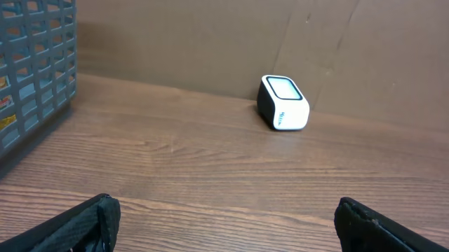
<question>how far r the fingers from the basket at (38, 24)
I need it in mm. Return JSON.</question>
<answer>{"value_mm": 338}</answer>
